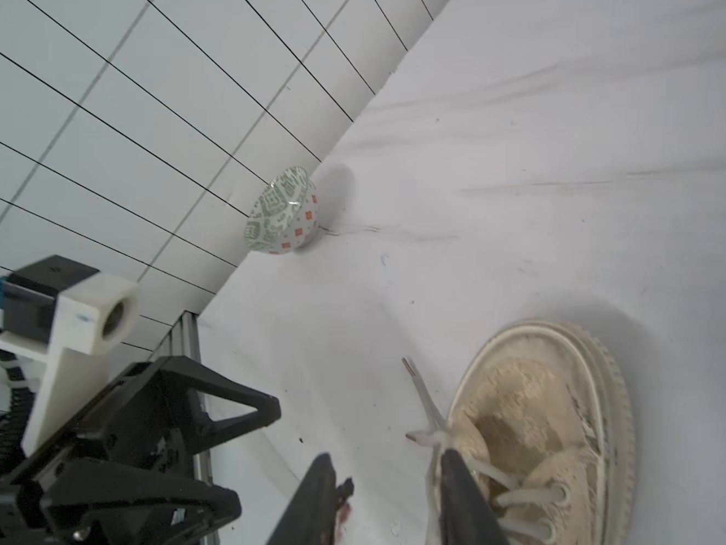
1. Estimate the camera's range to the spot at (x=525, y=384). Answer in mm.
202 mm
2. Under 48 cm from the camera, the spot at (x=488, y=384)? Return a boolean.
true
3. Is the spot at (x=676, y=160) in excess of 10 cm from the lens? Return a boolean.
true
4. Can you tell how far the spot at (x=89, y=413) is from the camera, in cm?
21.4 cm
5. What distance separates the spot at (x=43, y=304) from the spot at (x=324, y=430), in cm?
22.9 cm
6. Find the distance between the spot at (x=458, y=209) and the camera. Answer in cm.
34.5 cm
